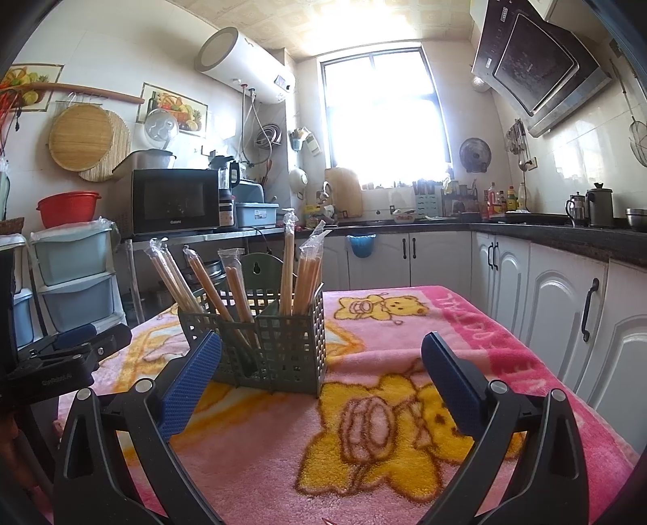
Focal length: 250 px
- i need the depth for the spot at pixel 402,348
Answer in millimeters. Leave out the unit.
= 349
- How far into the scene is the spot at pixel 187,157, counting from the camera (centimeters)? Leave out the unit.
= 130.7
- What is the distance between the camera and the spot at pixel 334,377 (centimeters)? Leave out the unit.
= 29.6
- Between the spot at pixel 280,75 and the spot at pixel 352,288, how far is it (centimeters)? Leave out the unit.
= 178.8
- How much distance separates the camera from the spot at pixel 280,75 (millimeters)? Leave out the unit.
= 1560
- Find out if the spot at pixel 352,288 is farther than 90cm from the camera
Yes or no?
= Yes.
